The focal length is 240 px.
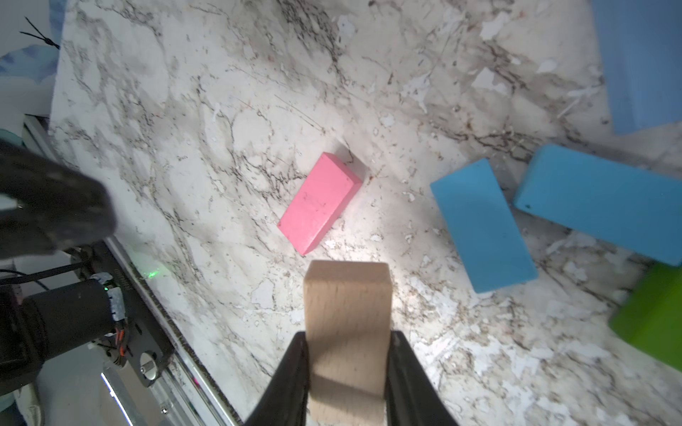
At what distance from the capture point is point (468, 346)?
139 millimetres

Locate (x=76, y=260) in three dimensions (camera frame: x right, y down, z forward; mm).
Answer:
(-325, 56, 291)

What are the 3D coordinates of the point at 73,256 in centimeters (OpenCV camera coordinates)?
(-33.0, 5.2, 29.2)

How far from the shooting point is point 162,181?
0.795 feet

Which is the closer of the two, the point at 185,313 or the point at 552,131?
the point at 552,131

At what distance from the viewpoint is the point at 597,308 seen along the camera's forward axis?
0.114m

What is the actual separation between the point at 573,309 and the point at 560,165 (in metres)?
0.068

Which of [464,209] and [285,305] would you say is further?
[285,305]

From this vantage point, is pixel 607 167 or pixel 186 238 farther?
pixel 186 238

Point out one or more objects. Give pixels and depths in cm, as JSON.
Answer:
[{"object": "tan block", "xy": [347, 313], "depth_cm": 7.9}]

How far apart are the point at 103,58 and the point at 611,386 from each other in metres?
0.480

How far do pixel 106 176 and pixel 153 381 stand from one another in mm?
229

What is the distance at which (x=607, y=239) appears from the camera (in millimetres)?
99

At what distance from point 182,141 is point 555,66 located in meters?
0.273

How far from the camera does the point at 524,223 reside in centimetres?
12.2

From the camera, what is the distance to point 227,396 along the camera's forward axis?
0.775 ft

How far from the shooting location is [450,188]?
122 millimetres

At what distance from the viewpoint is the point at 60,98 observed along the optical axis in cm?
31.4
